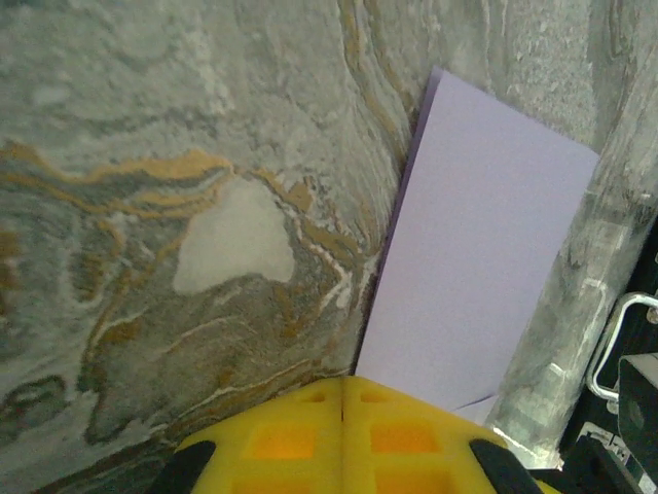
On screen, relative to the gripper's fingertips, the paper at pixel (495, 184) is higher.
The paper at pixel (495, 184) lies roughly 7.4 cm from the fingertips.
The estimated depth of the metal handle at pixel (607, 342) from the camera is 37.2 cm.
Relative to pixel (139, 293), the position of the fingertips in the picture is lower.
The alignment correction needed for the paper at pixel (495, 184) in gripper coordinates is 4.5 cm to the right and 3.8 cm up.
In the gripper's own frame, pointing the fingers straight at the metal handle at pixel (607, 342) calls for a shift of 25.0 cm to the right and 16.8 cm down.
